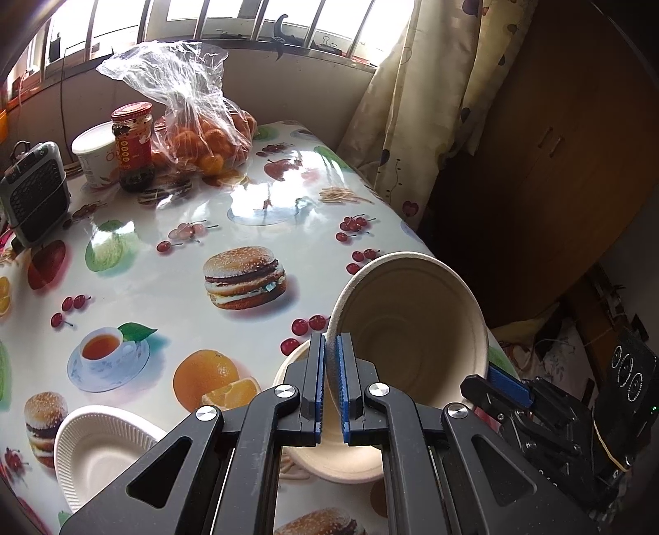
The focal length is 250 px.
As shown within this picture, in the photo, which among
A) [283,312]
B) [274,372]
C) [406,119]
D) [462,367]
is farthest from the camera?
[406,119]

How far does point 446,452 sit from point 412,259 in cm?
12.3

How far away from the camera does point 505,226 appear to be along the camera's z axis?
30.01 inches

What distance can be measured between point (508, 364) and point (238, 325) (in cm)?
40.0

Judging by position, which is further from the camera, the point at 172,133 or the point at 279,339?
the point at 172,133

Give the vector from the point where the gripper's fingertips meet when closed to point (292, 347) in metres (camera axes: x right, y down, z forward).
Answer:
(-0.035, 0.037, 0.115)

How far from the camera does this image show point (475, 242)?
882mm

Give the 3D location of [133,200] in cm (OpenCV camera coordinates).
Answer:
(-29.4, -11.5, 28.7)

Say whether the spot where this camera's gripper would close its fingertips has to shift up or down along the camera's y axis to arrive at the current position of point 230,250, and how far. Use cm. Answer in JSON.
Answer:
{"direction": "up", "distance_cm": 6.7}

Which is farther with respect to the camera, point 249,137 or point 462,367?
point 249,137

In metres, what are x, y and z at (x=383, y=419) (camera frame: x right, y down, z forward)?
(0.018, 0.046, 0.071)

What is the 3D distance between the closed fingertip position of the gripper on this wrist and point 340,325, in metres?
0.013

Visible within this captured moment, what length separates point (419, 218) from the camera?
24.25 inches

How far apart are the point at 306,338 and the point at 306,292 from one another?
0.188 feet

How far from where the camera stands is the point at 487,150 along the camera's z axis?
2.389ft

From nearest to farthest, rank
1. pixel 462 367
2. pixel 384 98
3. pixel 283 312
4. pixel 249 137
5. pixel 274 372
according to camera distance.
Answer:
pixel 462 367 → pixel 274 372 → pixel 283 312 → pixel 249 137 → pixel 384 98

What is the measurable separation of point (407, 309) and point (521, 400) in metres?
0.124

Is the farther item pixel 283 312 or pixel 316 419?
pixel 283 312

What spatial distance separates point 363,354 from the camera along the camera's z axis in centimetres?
17.4

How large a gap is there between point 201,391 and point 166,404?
3.7 centimetres

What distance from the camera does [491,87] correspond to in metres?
0.560

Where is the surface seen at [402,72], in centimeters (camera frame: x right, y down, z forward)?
(16.3, -44.7, 40.2)

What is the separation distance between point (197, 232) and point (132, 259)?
9.4 cm

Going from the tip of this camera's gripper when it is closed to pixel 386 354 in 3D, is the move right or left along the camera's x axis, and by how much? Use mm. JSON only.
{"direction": "right", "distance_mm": 45}

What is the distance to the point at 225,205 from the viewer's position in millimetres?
334

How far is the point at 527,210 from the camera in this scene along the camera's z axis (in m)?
0.674

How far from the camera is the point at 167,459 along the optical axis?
47mm
